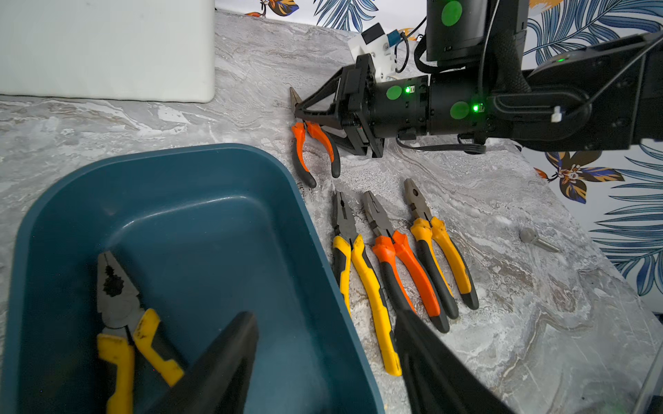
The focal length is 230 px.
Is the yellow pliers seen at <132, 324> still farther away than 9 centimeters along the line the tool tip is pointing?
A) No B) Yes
A) No

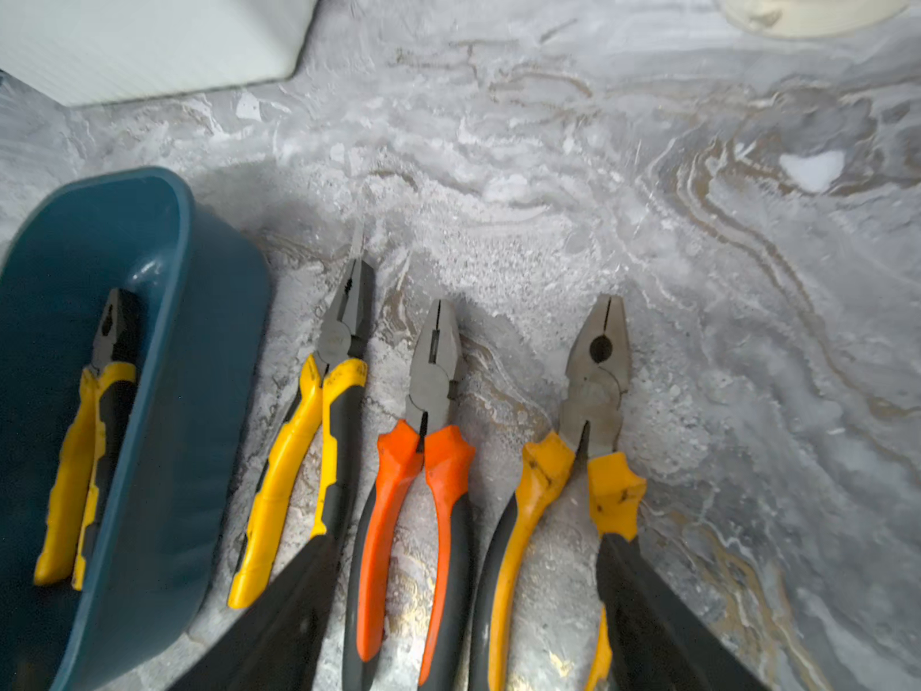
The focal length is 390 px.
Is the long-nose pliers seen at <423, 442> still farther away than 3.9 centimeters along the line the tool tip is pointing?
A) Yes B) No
A) Yes

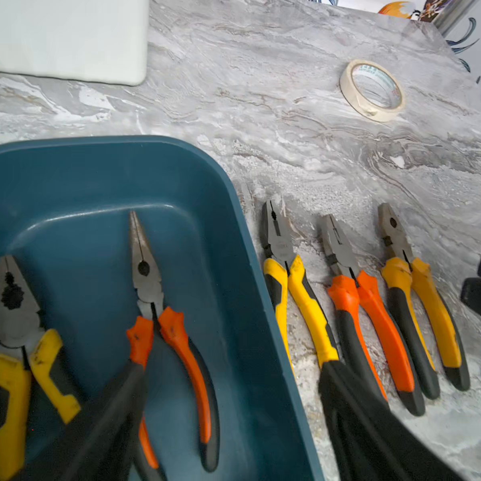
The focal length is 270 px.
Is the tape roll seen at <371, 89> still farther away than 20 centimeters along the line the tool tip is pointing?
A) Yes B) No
A) Yes

